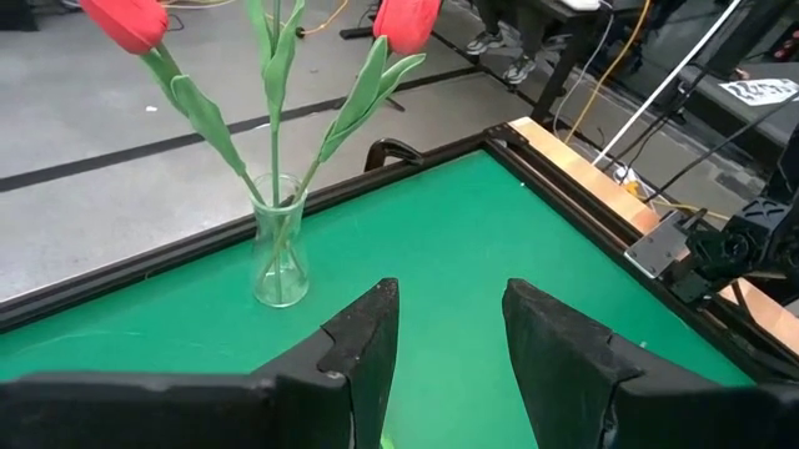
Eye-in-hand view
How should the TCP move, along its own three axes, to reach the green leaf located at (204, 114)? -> Shift 12.9cm to the left, 3.8cm up and 15.1cm forward.
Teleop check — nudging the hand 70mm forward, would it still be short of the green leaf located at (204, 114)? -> yep
